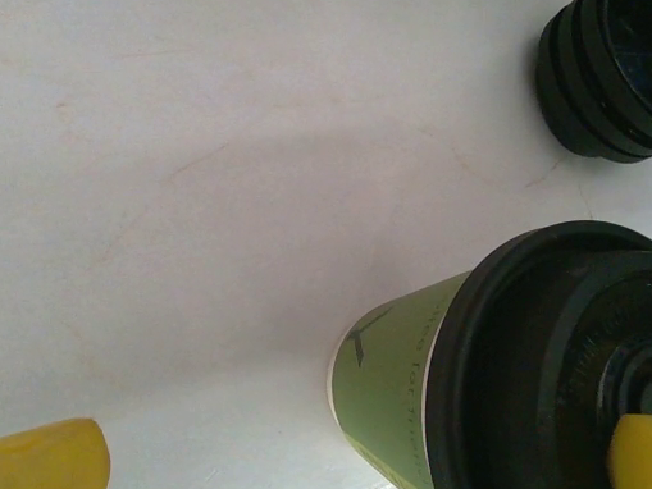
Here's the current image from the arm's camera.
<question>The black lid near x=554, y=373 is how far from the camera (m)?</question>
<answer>0.09 m.</answer>
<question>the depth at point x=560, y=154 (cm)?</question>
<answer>26 cm.</answer>
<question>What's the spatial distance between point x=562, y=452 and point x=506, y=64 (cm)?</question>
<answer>22 cm.</answer>
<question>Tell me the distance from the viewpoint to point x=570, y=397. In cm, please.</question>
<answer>9 cm.</answer>
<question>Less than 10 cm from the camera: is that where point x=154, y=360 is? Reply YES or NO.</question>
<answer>NO.</answer>
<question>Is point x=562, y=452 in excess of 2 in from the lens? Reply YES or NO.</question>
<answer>YES.</answer>
